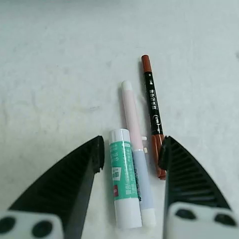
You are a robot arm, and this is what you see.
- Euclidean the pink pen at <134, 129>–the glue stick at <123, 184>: 2.5 inches
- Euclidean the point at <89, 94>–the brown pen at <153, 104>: 3.1 inches
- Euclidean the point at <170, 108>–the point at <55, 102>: 5.6 inches
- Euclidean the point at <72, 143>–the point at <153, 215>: 4.3 inches
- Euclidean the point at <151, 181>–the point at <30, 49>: 8.8 inches
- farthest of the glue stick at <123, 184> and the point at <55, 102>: The point at <55, 102>
